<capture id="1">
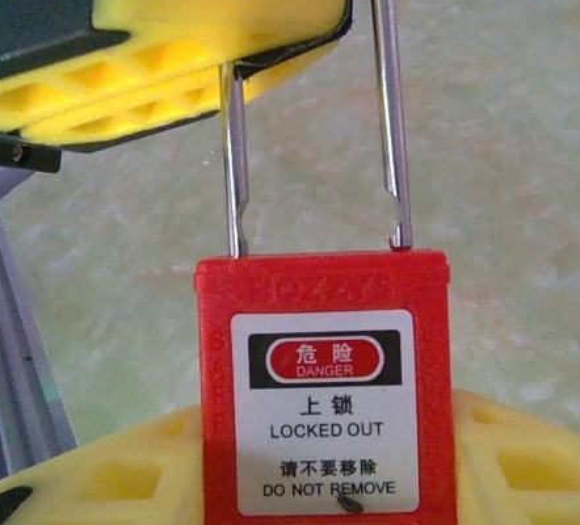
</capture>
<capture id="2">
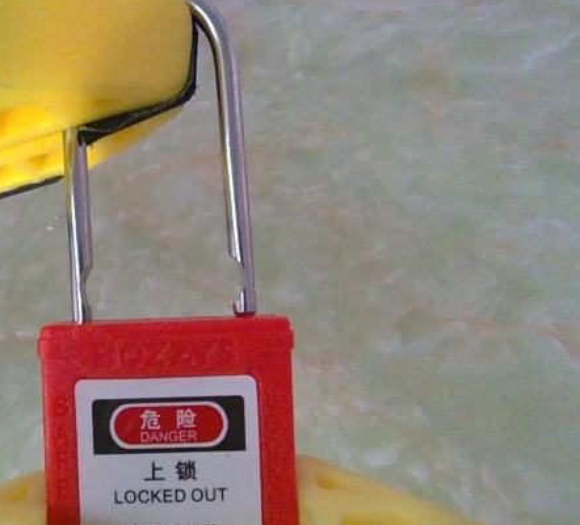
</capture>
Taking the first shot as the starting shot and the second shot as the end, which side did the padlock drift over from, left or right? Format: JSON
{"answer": "right"}

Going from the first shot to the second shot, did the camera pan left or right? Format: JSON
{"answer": "right"}

